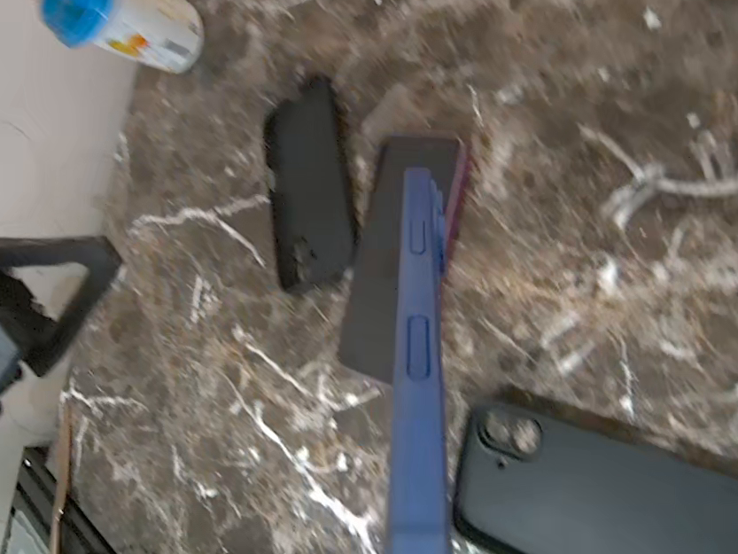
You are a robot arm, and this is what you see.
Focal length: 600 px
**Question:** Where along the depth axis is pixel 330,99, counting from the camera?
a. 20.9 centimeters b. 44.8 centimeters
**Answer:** b

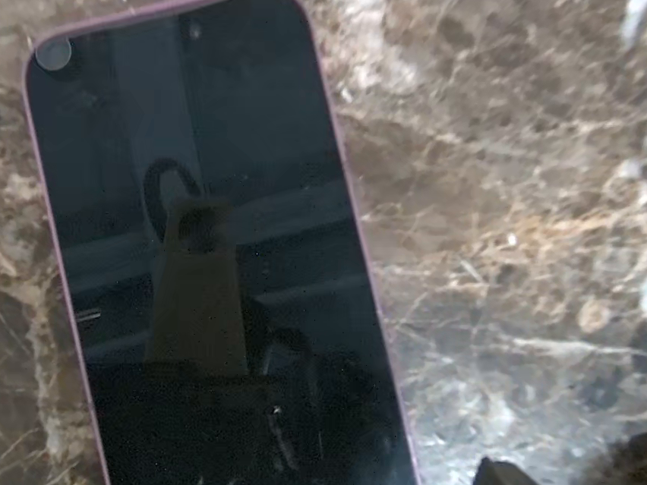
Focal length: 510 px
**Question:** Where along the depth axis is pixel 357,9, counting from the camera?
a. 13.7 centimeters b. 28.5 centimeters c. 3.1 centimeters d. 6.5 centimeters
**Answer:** a

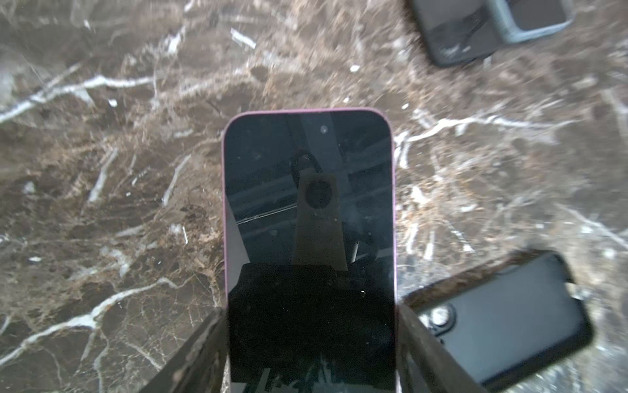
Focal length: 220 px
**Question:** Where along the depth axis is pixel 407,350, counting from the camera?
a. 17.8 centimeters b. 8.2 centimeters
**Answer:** b

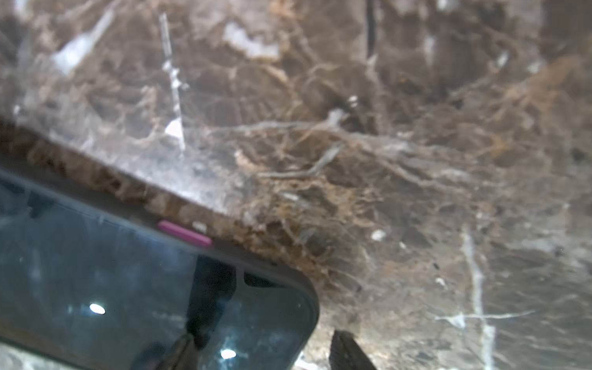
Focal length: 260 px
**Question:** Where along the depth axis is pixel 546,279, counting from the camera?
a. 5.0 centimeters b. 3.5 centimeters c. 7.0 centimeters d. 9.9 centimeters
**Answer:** d

